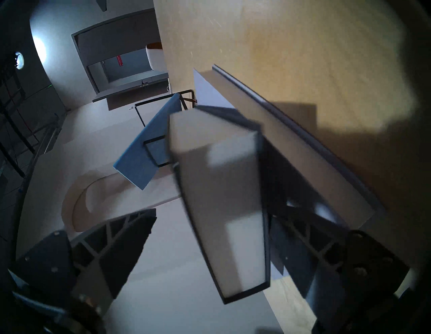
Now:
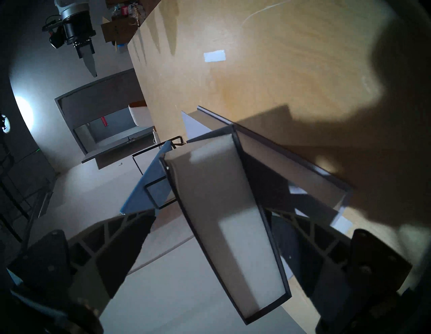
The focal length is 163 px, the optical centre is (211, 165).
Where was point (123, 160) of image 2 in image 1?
[134, 104]
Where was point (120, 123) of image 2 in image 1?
[135, 64]
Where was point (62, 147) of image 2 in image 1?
[74, 84]
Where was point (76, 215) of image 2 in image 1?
[82, 154]
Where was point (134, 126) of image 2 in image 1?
[149, 69]
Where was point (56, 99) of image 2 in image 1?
[73, 35]
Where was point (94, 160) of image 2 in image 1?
[105, 100]
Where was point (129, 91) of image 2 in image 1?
[149, 31]
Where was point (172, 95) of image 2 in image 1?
[190, 38]
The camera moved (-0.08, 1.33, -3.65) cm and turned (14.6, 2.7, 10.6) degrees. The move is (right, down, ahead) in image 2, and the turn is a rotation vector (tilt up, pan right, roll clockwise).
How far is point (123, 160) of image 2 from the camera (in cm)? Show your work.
Match in image 1: (134, 104)
Lens distortion: small
Corrected for the turn = (134, 104) rotated by (-14.6, -2.7, -10.6) degrees = (122, 162)
Disparity in y = 162 - 160 = 2 px, too small to triangulate
Estimated depth ≈ 332.7 cm
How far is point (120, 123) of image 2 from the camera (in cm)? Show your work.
Match in image 1: (135, 64)
Lens distortion: too large to triangulate
Estimated depth ≈ 539.5 cm
